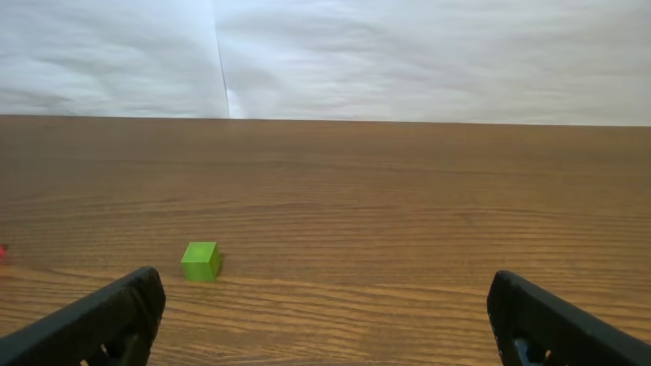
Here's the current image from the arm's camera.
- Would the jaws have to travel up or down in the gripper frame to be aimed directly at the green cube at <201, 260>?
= down
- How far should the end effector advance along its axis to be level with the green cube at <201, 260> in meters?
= 0.163
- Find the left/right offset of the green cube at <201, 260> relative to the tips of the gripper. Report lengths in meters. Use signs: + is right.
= -0.116
